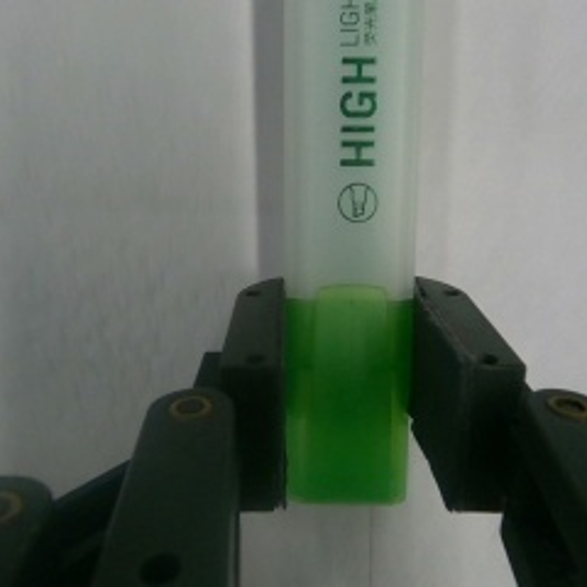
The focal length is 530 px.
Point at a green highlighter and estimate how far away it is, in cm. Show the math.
Pixel: (353, 37)
Opposite edges: (287, 251), (414, 251)
Apparent span = 414 - 287 = 127 px
Real span ≈ 2.0 cm
Distance from the camera = focal length · real span / apparent span = 530 · 2.0 / 127 = 8.3 cm
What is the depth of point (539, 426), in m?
0.07
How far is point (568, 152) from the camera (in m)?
0.12
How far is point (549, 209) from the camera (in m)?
0.12
